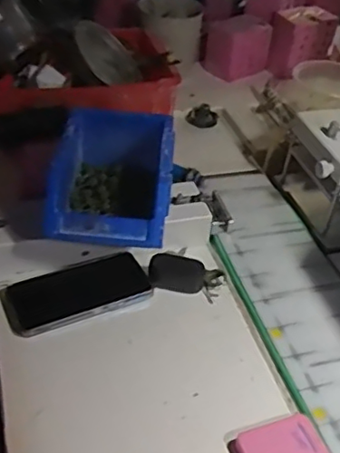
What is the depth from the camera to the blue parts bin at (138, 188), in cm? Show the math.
Opposite edges: (111, 111), (111, 246)
Actual span parallel to the image plane ≈ 15.0 cm
Span in pixels = 246 − 111 = 135 px
Focal length ≈ 590 px
Depth = focal length × actual span / span in pixels = 590 × 15.0 / 135 = 65.6 cm
